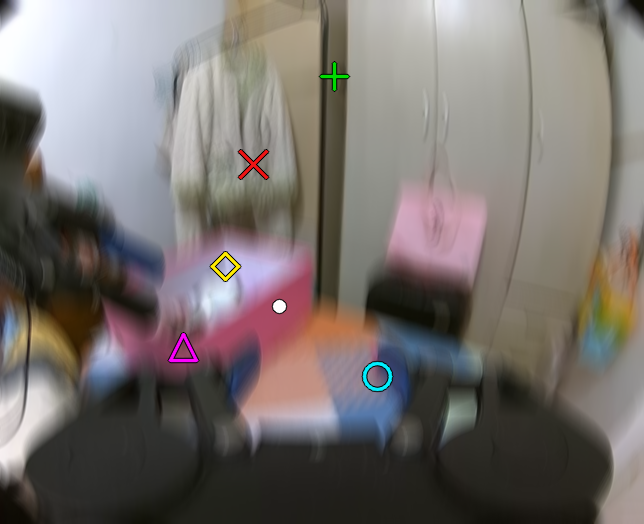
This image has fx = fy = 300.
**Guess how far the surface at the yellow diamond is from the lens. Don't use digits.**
sixty centimetres

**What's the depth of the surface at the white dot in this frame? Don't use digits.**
forty-three centimetres

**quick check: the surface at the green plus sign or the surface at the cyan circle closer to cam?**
the surface at the cyan circle

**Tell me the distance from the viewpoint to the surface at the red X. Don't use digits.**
one hundred sixteen centimetres

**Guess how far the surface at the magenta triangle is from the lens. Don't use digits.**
twenty-seven centimetres

